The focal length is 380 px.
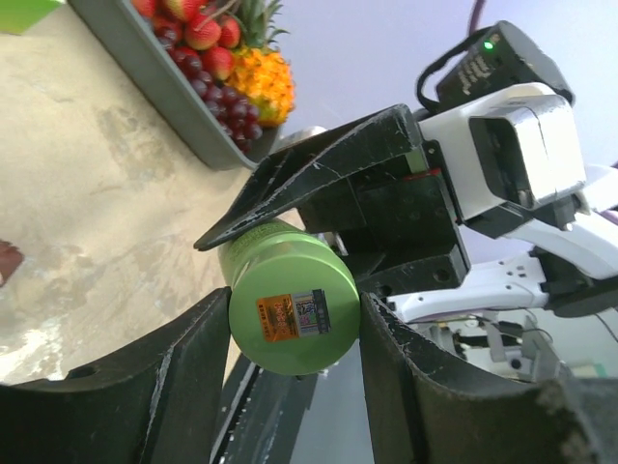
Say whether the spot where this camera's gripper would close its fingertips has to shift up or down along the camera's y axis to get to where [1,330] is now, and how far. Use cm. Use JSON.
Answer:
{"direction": "down", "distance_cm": 3.6}

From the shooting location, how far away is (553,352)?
29.13 inches

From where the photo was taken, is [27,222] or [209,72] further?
[209,72]

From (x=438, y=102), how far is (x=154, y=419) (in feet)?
0.79

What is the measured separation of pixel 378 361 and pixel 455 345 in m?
1.57

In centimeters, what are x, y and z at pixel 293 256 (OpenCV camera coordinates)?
(-0.8, 0.8, 13.3)

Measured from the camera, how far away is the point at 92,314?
29.1 cm

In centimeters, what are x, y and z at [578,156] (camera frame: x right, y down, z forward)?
(10.5, -3.1, 14.8)

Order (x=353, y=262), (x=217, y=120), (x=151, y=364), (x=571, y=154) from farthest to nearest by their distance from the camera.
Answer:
(x=217, y=120) → (x=353, y=262) → (x=571, y=154) → (x=151, y=364)

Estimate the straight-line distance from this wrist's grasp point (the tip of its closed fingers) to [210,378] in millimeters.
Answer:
47

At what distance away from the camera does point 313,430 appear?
0.54 metres

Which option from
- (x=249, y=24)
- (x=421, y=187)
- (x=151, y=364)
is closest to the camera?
(x=151, y=364)

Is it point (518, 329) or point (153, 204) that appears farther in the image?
point (518, 329)

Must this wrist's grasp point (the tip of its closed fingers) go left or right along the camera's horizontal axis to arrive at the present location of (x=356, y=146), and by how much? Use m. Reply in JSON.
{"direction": "right", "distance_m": 0.028}

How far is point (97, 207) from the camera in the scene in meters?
0.32

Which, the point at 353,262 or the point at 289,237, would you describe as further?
the point at 353,262

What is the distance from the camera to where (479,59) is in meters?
0.22

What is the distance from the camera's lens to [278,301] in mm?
135

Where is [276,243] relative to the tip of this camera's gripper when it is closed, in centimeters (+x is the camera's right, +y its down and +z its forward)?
(-0.7, -2.1, 0.2)

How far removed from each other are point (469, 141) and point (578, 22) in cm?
58.2

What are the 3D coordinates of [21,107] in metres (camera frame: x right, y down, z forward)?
(-0.220, -0.095, 0.279)

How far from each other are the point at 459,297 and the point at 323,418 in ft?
0.92

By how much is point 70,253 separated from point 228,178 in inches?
9.88

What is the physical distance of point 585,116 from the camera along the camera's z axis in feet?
2.09

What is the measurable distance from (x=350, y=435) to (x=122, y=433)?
67.2cm

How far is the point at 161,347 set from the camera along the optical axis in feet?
0.28

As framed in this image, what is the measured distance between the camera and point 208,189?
46.3cm
